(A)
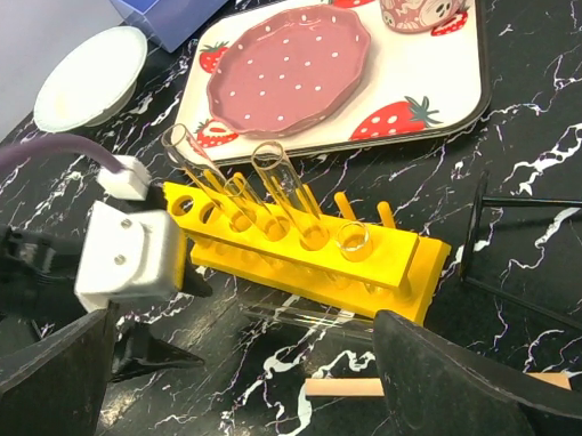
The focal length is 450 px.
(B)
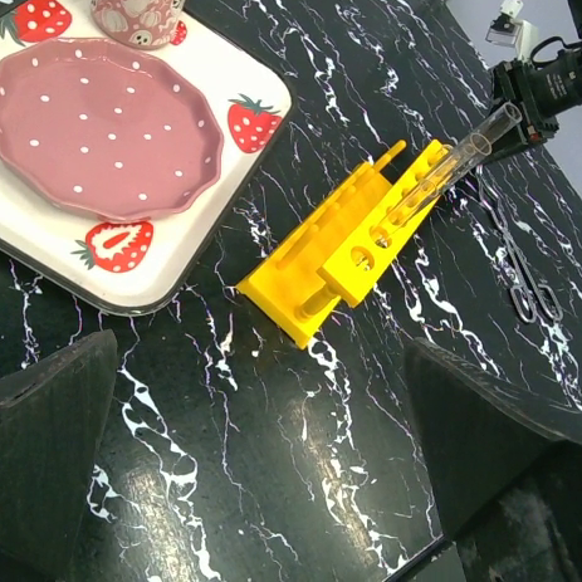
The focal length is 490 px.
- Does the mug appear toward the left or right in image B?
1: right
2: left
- 2
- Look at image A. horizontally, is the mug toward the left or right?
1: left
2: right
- 2
